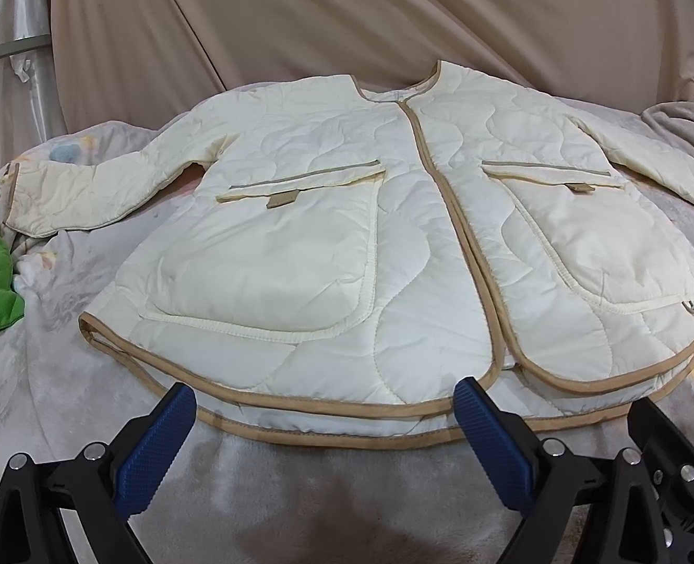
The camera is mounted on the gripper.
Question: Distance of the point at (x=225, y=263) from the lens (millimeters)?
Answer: Approx. 183 mm

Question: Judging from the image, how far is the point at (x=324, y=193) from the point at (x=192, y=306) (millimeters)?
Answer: Approx. 139 mm

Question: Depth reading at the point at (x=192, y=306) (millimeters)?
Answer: Approx. 166 mm

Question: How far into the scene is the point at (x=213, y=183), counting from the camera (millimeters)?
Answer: Approx. 328 mm

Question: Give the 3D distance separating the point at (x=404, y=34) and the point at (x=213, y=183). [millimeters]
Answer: Approx. 423 mm

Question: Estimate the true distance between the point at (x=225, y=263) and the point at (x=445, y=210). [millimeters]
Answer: Approx. 153 mm

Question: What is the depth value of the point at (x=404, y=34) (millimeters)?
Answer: Approx. 434 mm

